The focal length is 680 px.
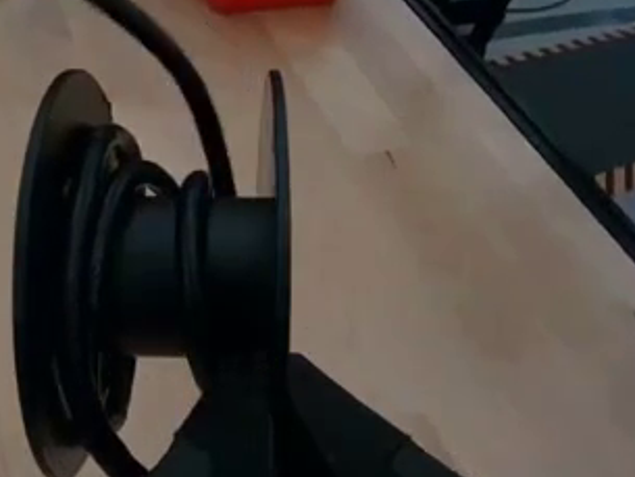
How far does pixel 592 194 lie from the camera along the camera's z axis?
0.421 meters

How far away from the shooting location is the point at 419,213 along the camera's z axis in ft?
1.243

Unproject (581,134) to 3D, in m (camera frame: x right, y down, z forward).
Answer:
(0.638, -0.253, 1.780)

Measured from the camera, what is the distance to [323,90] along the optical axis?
0.432 m

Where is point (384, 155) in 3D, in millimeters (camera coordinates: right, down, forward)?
(37, -48, 404)

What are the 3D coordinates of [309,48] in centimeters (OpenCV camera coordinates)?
(-0.7, -12.5, 45.7)

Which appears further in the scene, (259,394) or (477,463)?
(477,463)

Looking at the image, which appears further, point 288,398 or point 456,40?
point 456,40

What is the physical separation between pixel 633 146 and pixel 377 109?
155.3cm

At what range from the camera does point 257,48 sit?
446 millimetres

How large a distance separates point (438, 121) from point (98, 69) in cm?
21.1

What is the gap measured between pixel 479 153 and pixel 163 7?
9.04 inches

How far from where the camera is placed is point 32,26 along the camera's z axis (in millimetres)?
413

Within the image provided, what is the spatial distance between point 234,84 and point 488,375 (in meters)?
0.226

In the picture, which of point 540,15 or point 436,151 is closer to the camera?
point 436,151

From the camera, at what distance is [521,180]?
1.363 feet

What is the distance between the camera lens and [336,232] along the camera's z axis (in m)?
0.357

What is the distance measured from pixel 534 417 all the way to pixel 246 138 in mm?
207

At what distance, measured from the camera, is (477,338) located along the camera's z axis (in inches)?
13.12

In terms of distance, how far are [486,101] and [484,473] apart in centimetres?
25.6

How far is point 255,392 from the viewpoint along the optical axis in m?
0.086

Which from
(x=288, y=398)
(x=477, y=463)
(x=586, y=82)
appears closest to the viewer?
(x=288, y=398)

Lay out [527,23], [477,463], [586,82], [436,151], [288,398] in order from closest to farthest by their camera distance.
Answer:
[288,398] < [477,463] < [436,151] < [586,82] < [527,23]
